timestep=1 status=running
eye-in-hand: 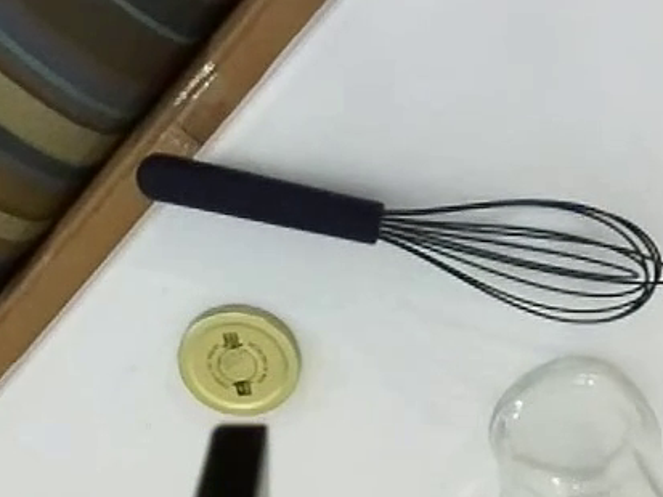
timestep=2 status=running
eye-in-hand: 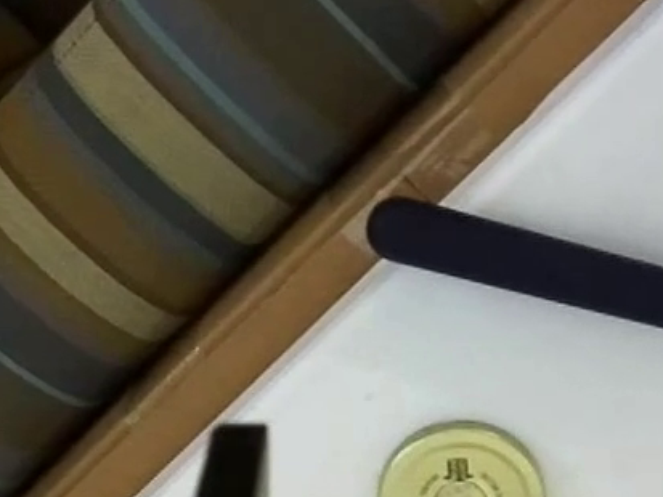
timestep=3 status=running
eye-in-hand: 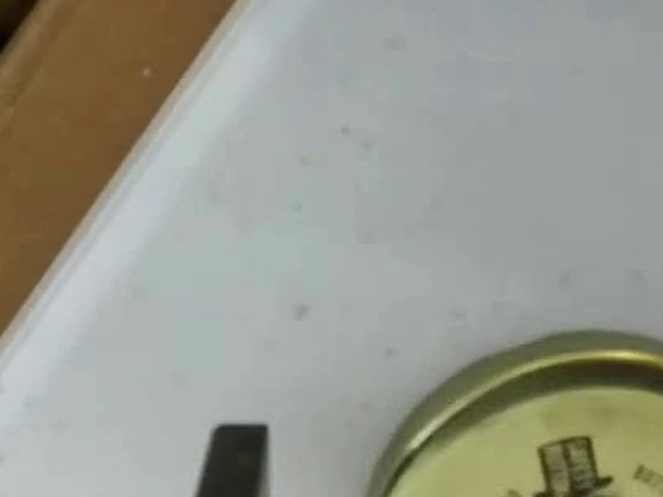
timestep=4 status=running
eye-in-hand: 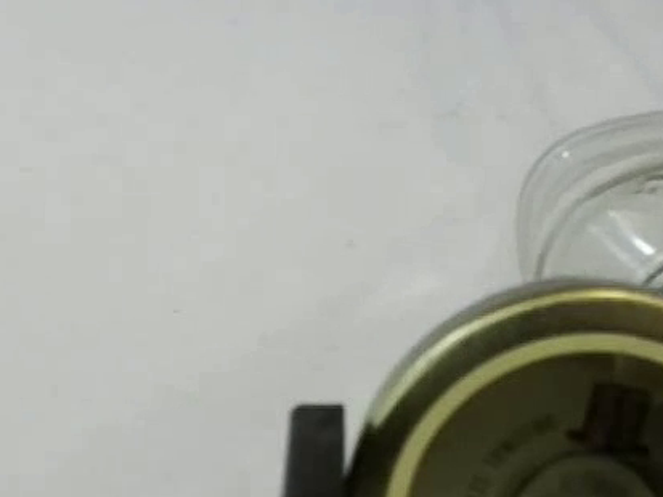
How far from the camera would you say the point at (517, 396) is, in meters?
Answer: 0.157
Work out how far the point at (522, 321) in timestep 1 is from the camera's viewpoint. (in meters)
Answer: 0.622
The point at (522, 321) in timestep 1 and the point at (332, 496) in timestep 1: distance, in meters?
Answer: 0.161
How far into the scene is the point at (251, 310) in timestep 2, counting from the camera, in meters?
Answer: 0.488
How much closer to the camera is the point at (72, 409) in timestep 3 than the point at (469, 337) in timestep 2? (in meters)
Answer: 0.277
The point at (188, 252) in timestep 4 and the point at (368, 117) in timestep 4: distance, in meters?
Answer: 0.080
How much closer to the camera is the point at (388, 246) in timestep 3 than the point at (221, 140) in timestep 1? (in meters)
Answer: 0.427
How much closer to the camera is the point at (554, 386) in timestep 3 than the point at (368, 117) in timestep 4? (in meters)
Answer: 0.240
